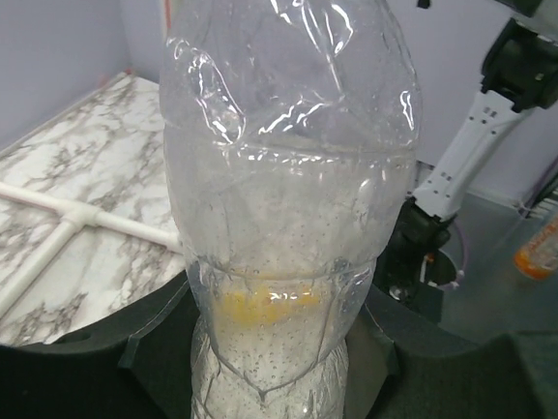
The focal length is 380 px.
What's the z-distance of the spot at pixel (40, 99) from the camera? 79.0 cm
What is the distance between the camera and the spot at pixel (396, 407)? 6.0 cm
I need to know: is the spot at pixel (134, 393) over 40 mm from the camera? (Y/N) Y
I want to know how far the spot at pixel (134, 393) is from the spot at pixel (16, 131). 86.9 cm
